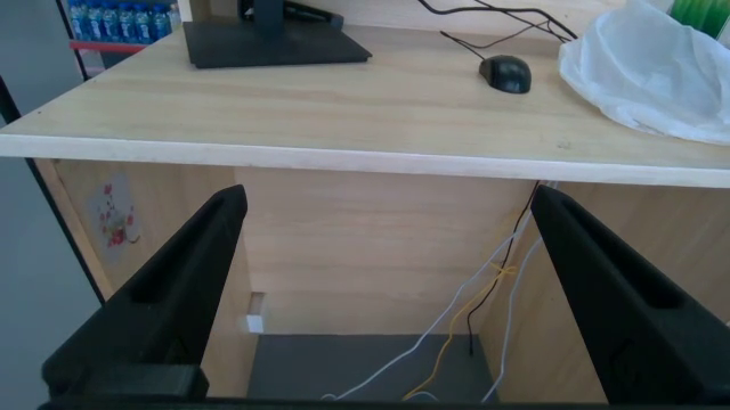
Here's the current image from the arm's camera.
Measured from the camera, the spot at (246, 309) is 103 centimetres away.
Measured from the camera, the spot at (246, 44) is 47 centimetres away.
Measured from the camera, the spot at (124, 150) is 28 centimetres away.
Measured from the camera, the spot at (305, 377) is 112 centimetres away.
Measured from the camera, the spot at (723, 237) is 51 centimetres away.
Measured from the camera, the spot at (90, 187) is 37 centimetres away.
